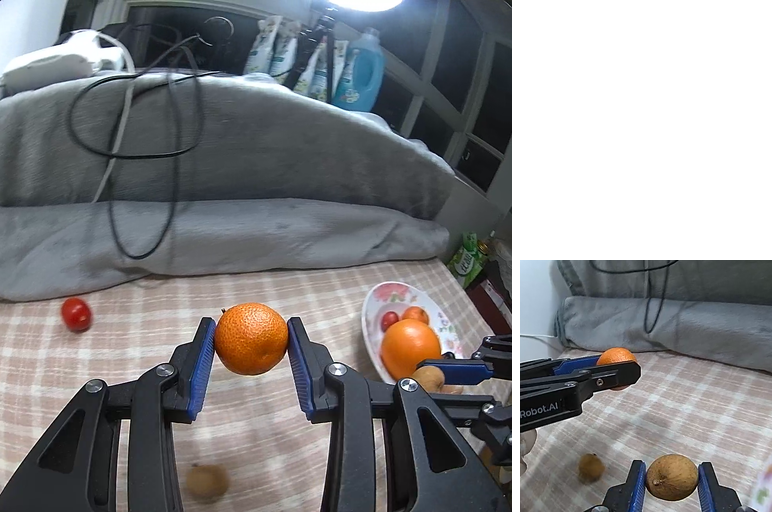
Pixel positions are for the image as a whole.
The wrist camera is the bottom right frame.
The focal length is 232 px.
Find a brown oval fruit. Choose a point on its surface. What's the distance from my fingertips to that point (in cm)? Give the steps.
Where the fingertips would meet: at (670, 473), depth: about 12.9 cm
Brown oval fruit: at (671, 477), depth: about 11.0 cm
Ahead = object depth - fingertip depth = 11.0 - 12.9 = -1.9 cm
Right of the fingertips: about 0.0 cm
Down from the fingertips: about -0.3 cm
Distance = sqrt(ahead^2 + right^2 + down^2) = sqrt((-1.9)^2 + 0.0^2 + (-0.3)^2) = 1.9 cm
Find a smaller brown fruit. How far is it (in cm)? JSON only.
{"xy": [590, 467], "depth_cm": 22.9}
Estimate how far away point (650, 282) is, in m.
0.323
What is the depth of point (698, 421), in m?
0.257
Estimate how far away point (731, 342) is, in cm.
27.4
